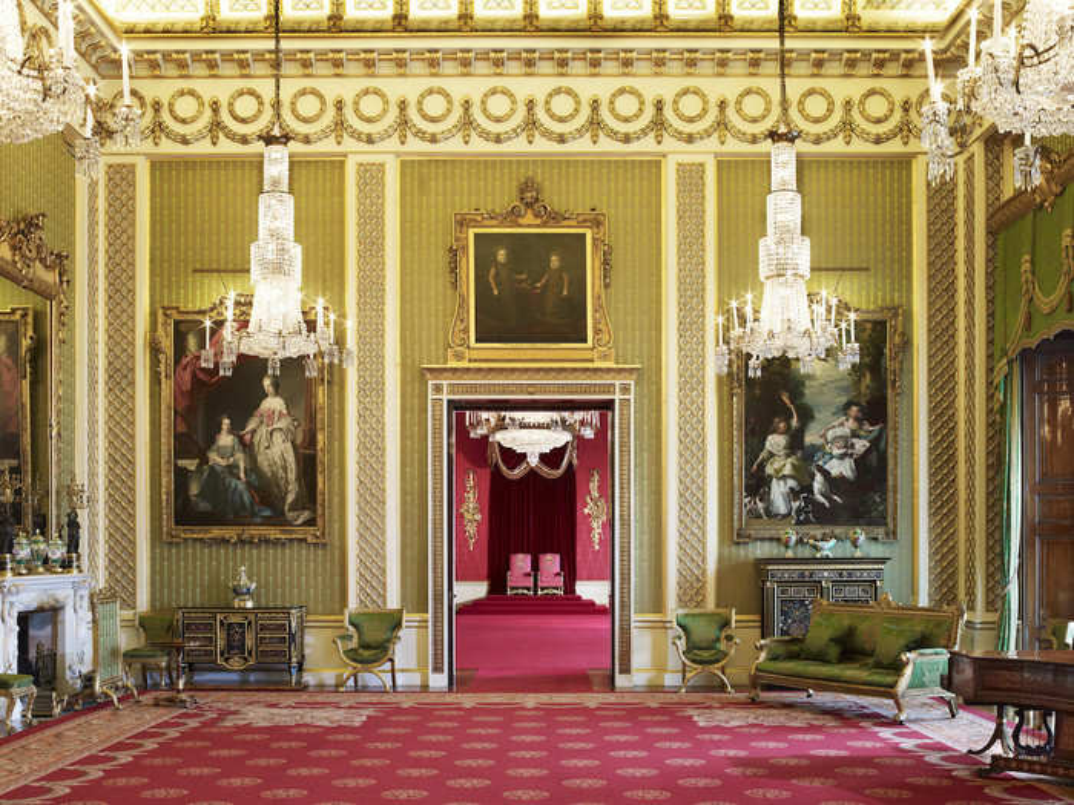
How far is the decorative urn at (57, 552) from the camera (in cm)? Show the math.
Opposite edges: (57, 536), (55, 572)
True span ≈ 29.7 cm
Apparent span = √((57 - 55)² + (572 - 536)²) = 36 px
Focal length ≈ 1270 px
Distance = focal length × true span / apparent span = 1270 × 29.7 / 36 = 1047.8 cm
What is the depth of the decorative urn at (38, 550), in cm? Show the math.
Opposite edges: (39, 533), (39, 572)
True span ≈ 32.3 cm
Apparent span = 572 - 533 = 39 px
Distance = focal length × true span / apparent span = 1270 × 32.3 / 39 = 1051.8 cm
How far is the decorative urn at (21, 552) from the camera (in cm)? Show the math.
Opposite edges: (20, 532), (23, 574)
True span ≈ 33.7 cm
Apparent span = √((23 - 20)² + (574 - 532)²) = 42 px
Distance = focal length × true span / apparent span = 1270 × 33.7 / 42 = 1019.0 cm
